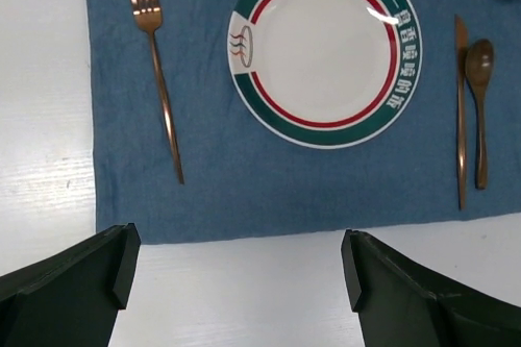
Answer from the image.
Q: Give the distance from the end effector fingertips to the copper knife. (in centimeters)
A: 41.8
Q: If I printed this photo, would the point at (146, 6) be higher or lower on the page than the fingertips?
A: higher
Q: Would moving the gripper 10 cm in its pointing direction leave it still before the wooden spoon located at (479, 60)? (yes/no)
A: yes
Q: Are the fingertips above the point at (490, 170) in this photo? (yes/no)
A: no
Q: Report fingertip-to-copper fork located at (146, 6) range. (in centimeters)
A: 34.2
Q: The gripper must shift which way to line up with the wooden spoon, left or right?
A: right
